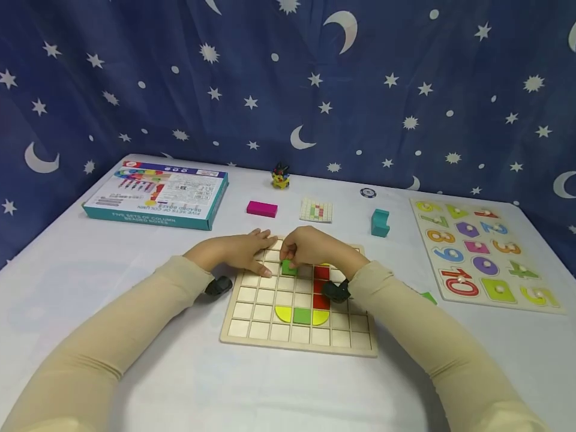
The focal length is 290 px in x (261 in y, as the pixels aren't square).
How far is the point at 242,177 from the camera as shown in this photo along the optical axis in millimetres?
694

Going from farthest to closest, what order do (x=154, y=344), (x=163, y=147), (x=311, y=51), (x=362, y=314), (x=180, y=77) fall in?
1. (x=163, y=147)
2. (x=180, y=77)
3. (x=311, y=51)
4. (x=362, y=314)
5. (x=154, y=344)

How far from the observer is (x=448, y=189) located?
0.734 m

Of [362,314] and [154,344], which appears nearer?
[154,344]

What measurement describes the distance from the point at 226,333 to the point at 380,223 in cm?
38.2

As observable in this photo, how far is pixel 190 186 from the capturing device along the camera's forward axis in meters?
0.593

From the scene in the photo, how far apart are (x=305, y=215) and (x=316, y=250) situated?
0.207m

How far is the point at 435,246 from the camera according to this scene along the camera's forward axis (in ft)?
1.883

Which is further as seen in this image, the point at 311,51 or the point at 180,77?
the point at 180,77

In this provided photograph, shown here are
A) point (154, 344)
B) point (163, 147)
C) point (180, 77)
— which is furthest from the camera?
point (163, 147)

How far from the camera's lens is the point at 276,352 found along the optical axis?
1.277 ft

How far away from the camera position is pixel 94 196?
1.789 feet

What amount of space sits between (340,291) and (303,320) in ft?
0.241

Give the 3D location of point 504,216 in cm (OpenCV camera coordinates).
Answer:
(52.2, 0.2, 67.3)

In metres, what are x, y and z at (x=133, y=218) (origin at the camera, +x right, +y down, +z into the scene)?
(-0.284, 0.006, 0.540)

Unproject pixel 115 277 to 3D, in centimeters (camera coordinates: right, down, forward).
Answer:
(-26.1, 10.3, 44.6)

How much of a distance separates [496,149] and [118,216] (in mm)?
816

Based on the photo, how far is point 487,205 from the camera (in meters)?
0.702

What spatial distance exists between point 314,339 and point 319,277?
11.3 cm

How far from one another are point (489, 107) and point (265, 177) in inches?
19.99

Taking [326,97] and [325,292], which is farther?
[326,97]

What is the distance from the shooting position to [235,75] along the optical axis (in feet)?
1.774

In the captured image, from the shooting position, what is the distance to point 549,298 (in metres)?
0.500
